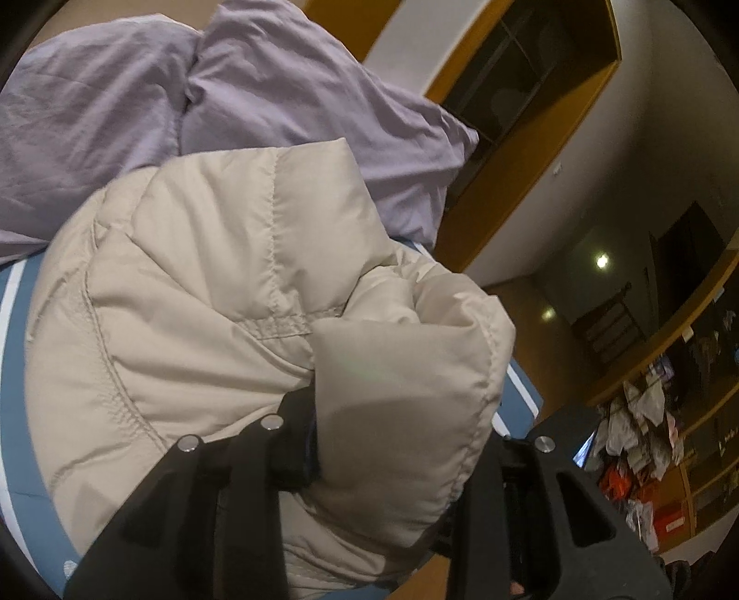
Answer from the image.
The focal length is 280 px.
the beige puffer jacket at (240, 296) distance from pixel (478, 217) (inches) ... 61.8
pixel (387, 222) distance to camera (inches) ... 21.6
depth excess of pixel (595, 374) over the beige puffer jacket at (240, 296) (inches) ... 112.3
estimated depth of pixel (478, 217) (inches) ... 57.7
